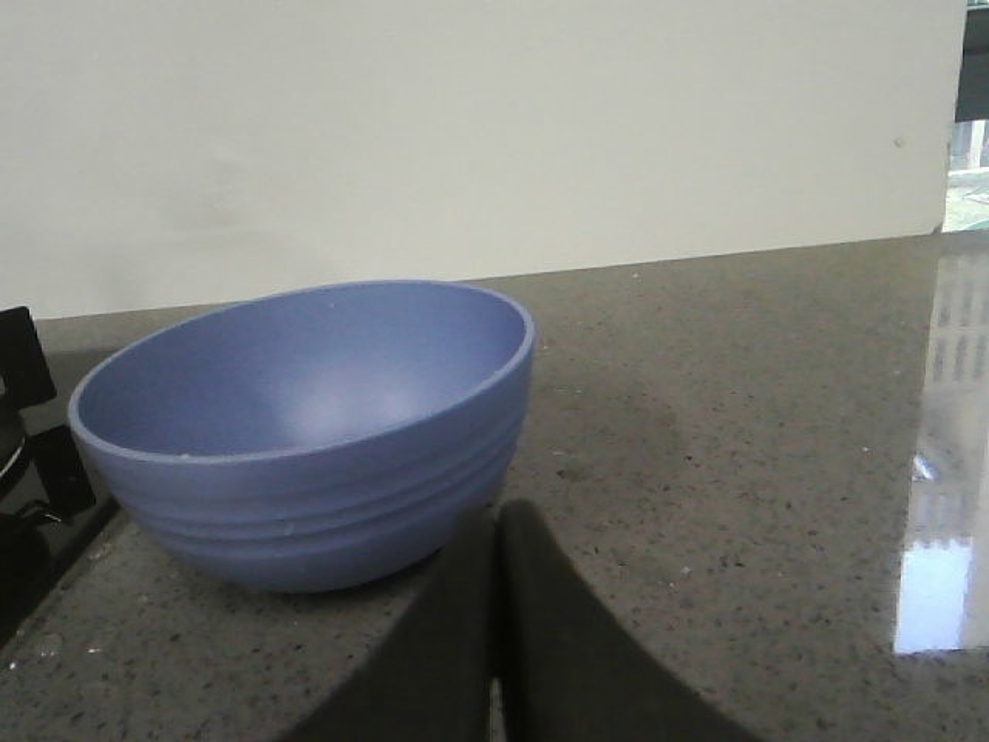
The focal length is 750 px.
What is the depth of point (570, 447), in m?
0.321
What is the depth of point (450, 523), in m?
0.232
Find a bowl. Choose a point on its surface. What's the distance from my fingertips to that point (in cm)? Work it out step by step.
Where the fingertips would meet: pixel (504, 560), depth ≈ 11.7 cm
Bowl: pixel (356, 447), depth ≈ 19.4 cm
Ahead = object depth - fingertip depth = 19.4 - 11.7 = 7.7 cm
Right of the fingertips ≈ -3.8 cm
Down from the fingertips ≈ -0.8 cm
Straight-line distance = √(ahead² + right² + down²) = √(7.7² + (-3.8)² + (-0.8)²) = 8.6 cm
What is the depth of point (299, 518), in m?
0.205
